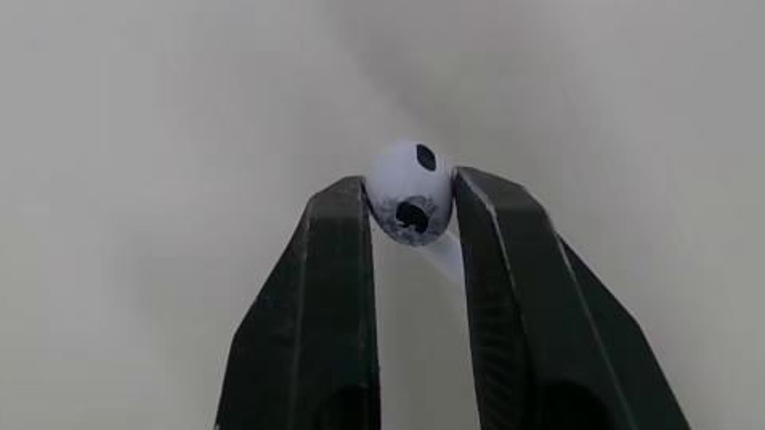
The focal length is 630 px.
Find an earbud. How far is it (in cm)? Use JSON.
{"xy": [409, 180], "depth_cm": 9.3}
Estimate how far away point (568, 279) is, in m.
0.07
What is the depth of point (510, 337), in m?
0.07
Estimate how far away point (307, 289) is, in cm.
6.8
